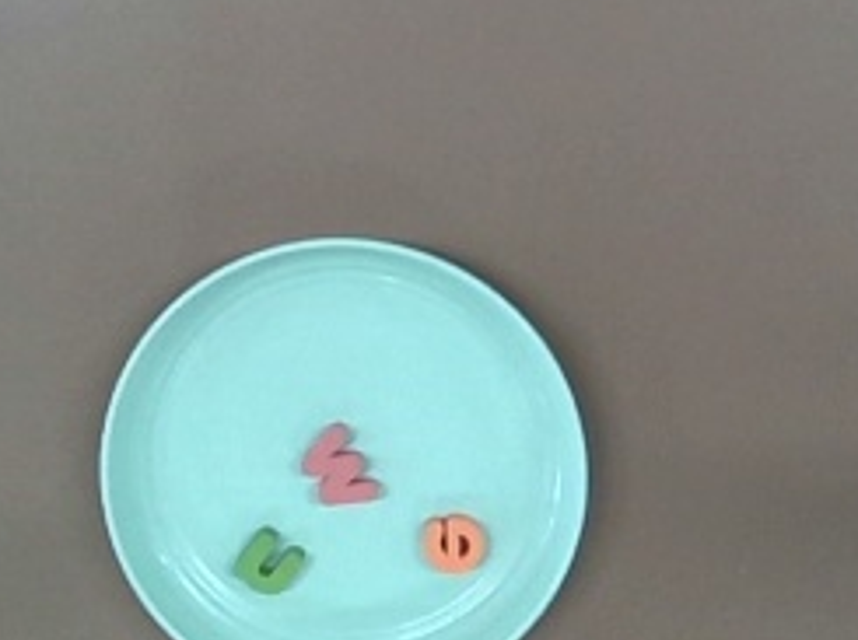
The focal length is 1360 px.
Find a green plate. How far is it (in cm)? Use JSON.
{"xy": [344, 333], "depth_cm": 56.3}
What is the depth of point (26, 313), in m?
0.570
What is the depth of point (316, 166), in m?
0.559
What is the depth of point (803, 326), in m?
0.563
